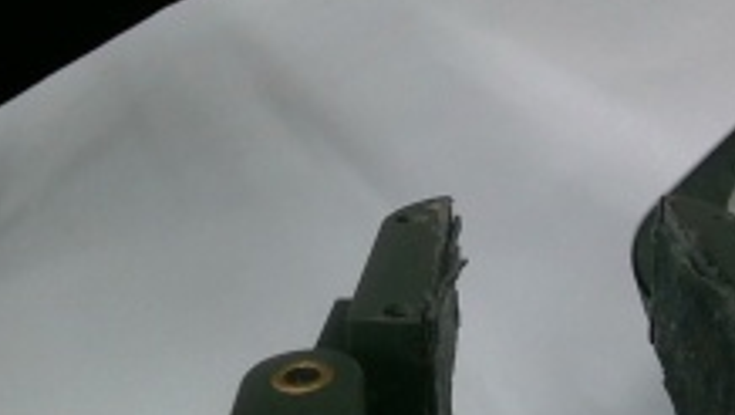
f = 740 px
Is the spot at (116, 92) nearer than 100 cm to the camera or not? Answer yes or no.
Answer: yes
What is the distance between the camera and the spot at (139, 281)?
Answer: 31.0 cm
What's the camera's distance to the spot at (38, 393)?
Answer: 29.0 cm
